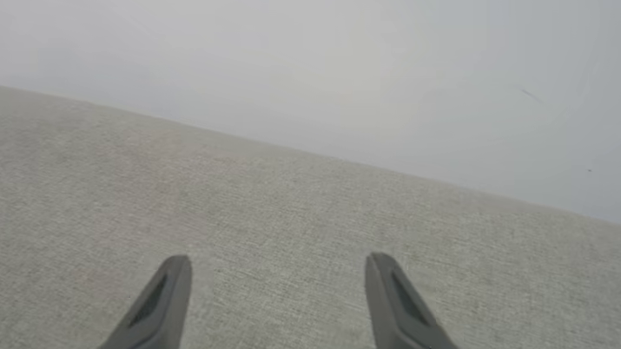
Input: Figure out whether pixel (87, 345) or pixel (525, 83) is nearer the camera.
Output: Pixel (87, 345)
Input: Could you tell me how far apart pixel (87, 345) and pixel (257, 230) really are? Round it.
Output: 10 cm
Input: Camera-to-pixel (272, 159) range? Round it.
Output: 31 cm
Input: How far does the camera sit from pixel (257, 230)? Round it.
Output: 24 cm
Input: Is it more than 70 cm from the camera to pixel (225, 187)?
Output: No
Input: Tell me the distance from the viewpoint to pixel (64, 49). Round it.
Output: 53 cm
Input: Let me know the depth of pixel (4, 148). Round it.
Output: 30 cm
Input: If you measured straight from pixel (64, 49) to pixel (272, 159) with a ruler, what would you get? Round it.
Output: 39 cm
